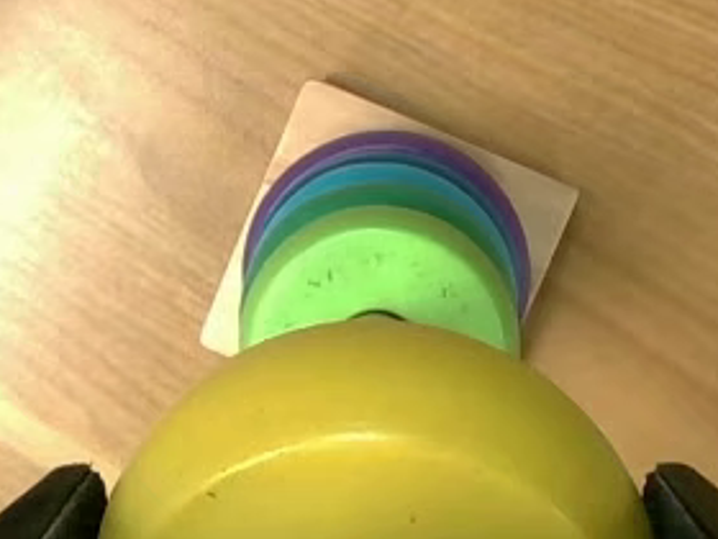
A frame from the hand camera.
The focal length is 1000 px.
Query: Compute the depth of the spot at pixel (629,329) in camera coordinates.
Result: It's 30.4 cm away.
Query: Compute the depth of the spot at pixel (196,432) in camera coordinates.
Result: It's 7.9 cm away.
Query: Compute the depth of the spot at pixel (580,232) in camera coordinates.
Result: It's 30.0 cm away.
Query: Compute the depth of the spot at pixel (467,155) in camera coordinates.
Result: It's 28.3 cm away.
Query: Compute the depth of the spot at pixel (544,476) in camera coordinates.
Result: It's 7.7 cm away.
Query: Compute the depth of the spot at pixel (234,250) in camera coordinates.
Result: It's 28.9 cm away.
